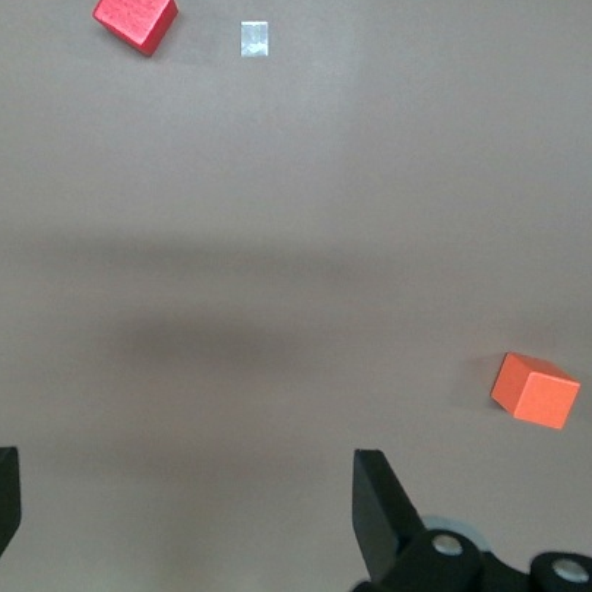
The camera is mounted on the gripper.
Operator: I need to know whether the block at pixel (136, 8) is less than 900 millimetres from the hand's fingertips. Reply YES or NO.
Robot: YES
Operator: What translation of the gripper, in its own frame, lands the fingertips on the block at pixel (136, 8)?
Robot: left by 61 millimetres, up by 230 millimetres and forward by 315 millimetres
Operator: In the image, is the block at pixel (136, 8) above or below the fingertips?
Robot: above
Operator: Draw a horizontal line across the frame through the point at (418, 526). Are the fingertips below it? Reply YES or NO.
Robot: NO
